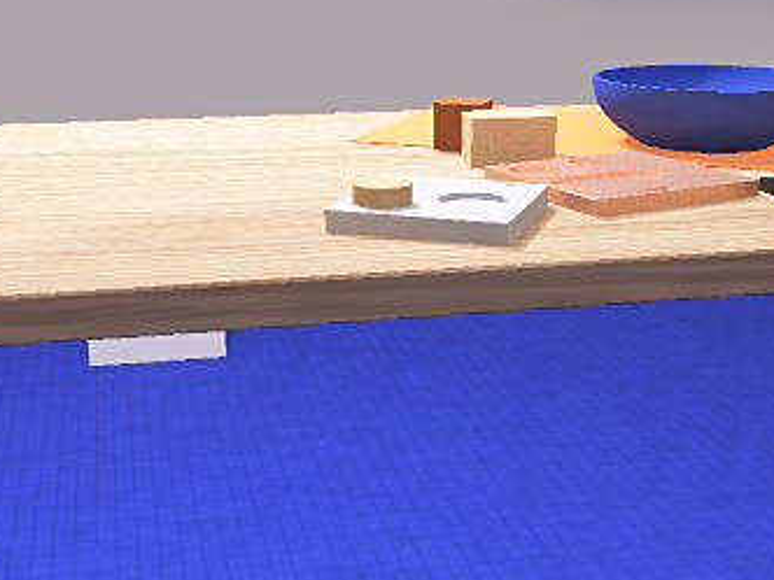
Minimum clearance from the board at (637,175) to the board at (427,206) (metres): 0.006 m
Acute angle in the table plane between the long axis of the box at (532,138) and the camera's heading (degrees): 81 degrees
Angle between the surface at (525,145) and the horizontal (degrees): 90 degrees
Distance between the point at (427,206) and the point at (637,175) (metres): 0.204 m
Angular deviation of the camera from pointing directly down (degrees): 74 degrees
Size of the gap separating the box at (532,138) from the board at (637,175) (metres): 0.026 m
